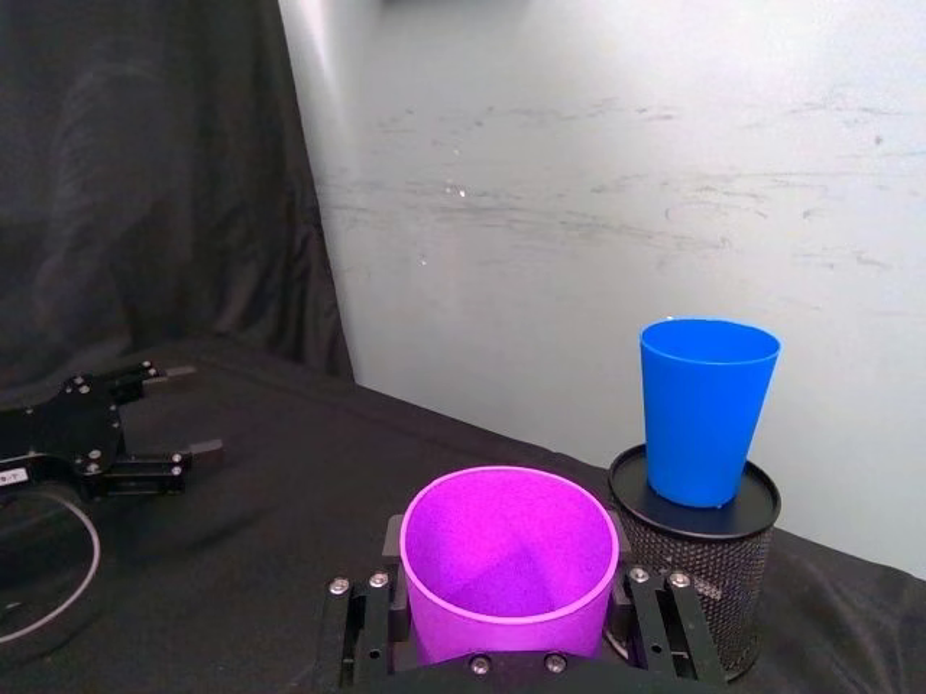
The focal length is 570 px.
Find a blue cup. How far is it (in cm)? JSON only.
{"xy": [709, 369], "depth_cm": 25.0}
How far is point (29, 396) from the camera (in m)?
0.69
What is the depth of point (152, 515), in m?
0.45
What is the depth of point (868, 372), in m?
0.60
